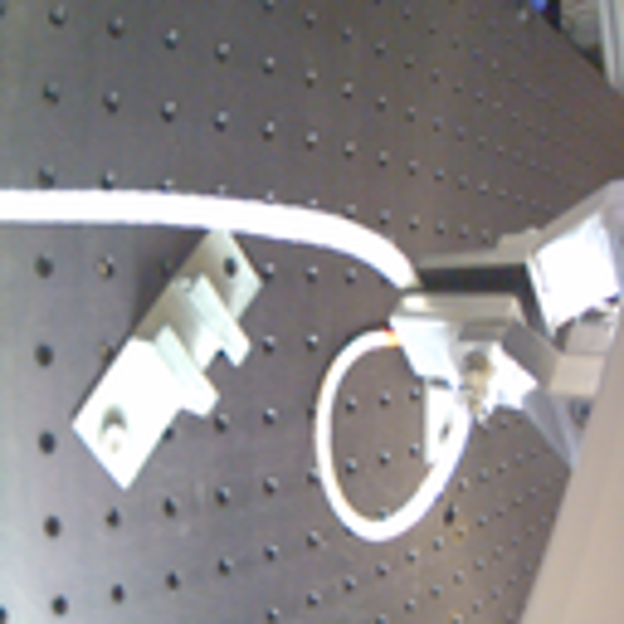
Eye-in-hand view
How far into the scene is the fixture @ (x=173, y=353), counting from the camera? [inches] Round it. roughly 7 in
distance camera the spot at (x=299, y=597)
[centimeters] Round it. roughly 24 cm
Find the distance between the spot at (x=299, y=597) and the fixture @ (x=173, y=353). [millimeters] roughly 124 mm
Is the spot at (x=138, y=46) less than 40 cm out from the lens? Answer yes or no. yes
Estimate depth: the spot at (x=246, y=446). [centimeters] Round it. roughly 22 cm
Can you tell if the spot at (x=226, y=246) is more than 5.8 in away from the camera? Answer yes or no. yes
